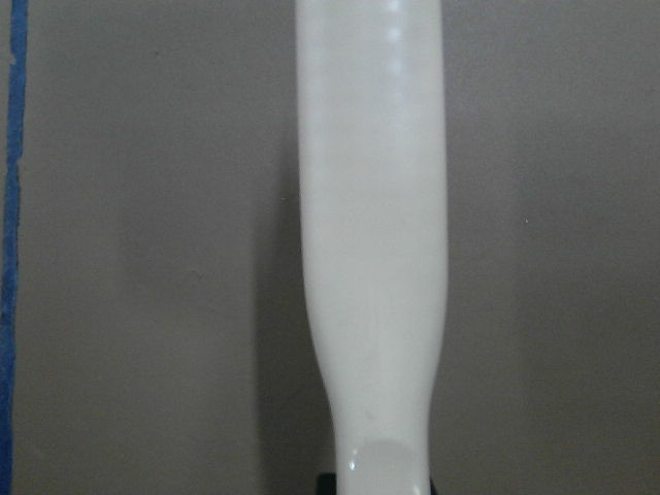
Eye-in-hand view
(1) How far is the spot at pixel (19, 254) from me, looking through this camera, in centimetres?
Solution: 27.3 centimetres
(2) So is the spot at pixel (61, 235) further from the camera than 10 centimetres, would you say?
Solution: yes
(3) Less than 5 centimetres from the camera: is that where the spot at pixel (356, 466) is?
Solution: no
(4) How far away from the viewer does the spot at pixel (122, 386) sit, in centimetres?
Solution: 26.8 centimetres
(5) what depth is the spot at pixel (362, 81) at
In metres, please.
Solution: 0.113 metres
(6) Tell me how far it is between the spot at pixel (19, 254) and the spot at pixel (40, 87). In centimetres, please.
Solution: 9.7 centimetres
